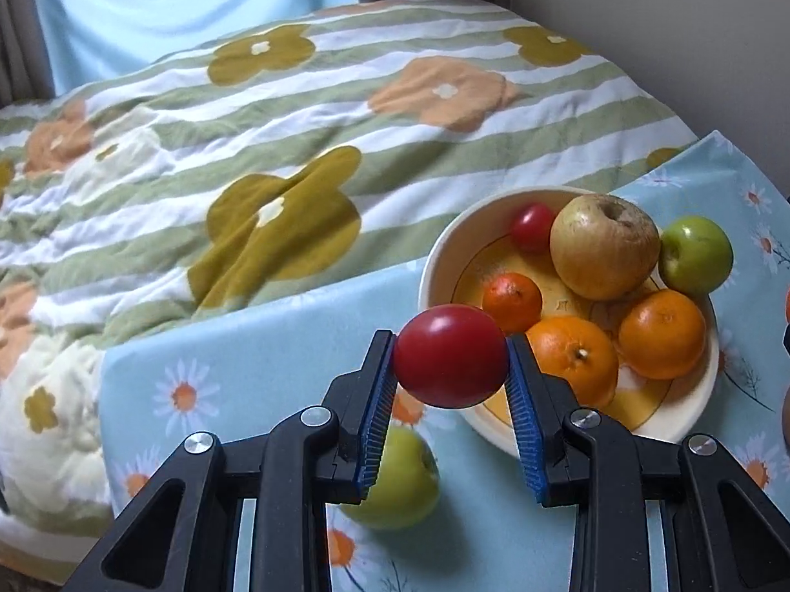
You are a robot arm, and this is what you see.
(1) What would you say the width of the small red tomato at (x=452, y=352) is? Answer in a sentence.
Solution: The width of the small red tomato at (x=452, y=352) is 1.3 inches.
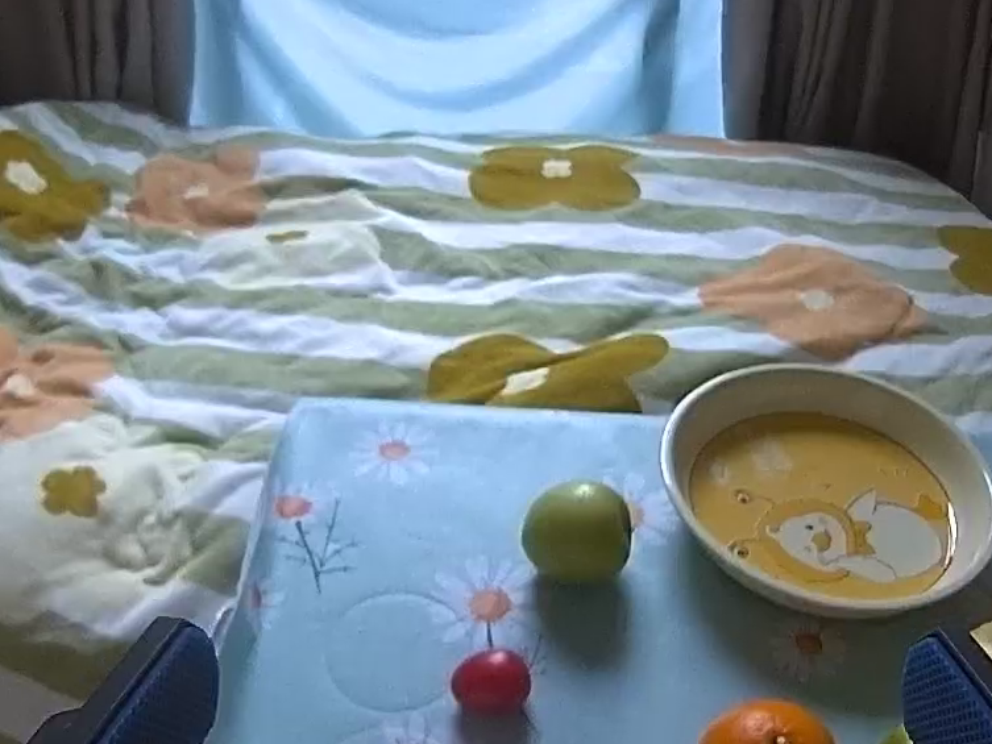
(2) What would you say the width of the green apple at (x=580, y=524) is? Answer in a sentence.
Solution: The width of the green apple at (x=580, y=524) is 2.1 inches.
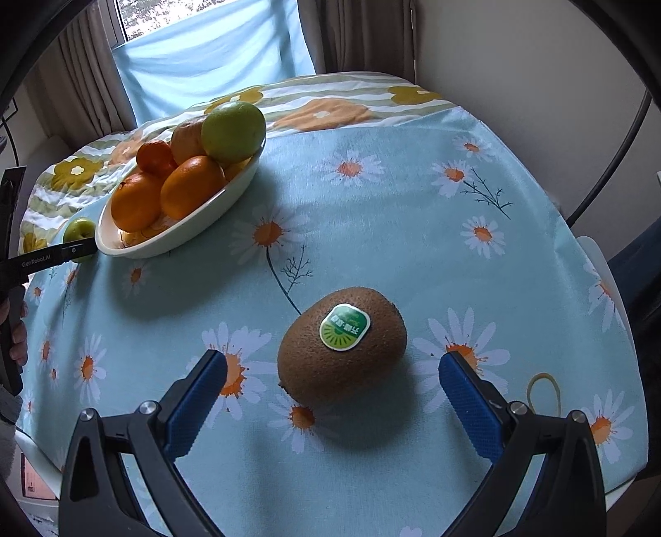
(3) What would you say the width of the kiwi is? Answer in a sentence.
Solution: The width of the kiwi is 1.7 inches.
